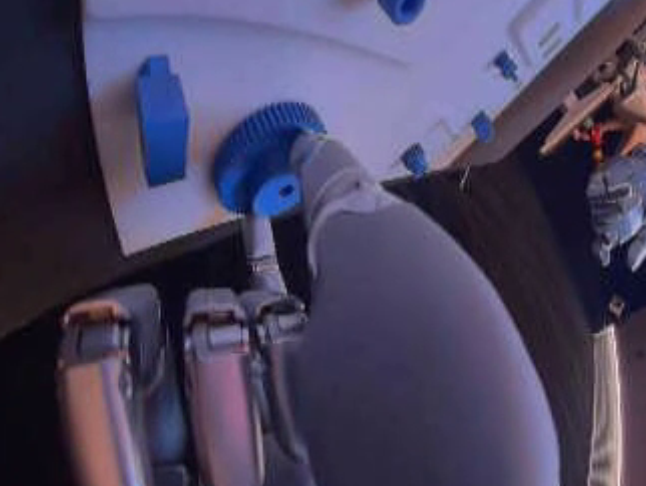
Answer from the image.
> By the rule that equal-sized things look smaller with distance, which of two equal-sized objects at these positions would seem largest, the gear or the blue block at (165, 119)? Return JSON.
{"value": "the blue block"}
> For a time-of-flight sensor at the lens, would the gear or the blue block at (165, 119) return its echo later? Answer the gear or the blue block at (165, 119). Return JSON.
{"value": "the gear"}
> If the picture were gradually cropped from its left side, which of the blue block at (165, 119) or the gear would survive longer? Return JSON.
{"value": "the gear"}
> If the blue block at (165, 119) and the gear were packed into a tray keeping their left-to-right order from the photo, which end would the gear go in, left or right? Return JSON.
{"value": "right"}
